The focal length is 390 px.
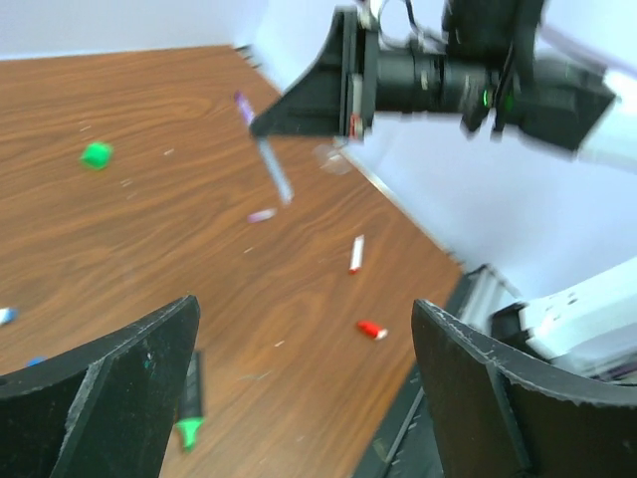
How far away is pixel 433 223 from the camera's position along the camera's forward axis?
33.85 inches

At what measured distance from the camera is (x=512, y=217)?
2.497ft

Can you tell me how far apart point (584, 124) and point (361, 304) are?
0.374 meters

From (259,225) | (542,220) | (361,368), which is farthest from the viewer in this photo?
(542,220)

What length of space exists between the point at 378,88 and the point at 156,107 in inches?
17.53

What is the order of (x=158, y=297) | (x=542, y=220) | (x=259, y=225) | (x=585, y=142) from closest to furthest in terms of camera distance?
1. (x=585, y=142)
2. (x=158, y=297)
3. (x=259, y=225)
4. (x=542, y=220)

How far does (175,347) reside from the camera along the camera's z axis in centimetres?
12.5

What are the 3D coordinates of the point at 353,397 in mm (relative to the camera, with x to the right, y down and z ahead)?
(37, 198, 493)

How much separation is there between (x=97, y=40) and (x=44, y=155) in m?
0.258

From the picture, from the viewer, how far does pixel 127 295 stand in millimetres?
426

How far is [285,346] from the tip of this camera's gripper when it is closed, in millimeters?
358

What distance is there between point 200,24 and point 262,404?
708 millimetres

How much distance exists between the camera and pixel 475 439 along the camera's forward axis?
0.286ft

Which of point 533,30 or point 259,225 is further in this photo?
point 259,225

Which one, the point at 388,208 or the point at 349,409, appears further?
the point at 388,208

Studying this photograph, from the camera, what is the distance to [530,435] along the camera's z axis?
64mm

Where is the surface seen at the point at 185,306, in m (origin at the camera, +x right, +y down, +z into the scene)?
(-0.048, 0.022, 0.133)

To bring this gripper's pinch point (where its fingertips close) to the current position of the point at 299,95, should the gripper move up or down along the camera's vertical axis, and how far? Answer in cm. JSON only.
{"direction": "up", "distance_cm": 15.2}

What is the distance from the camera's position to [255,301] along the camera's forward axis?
0.503 m

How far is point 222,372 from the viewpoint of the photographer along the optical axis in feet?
1.408

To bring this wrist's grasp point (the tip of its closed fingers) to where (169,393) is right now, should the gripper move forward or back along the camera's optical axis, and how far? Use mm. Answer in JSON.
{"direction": "back", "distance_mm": 28}

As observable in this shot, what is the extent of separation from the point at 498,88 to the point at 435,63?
56 millimetres

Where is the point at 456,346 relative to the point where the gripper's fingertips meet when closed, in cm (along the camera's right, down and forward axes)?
(4.2, 0.2, -4.9)

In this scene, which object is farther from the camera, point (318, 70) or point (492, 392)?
point (318, 70)

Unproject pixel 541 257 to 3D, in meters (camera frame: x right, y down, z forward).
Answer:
(0.430, 0.030, 0.764)

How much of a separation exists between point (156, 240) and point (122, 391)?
425 mm

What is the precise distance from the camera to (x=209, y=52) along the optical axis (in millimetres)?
794
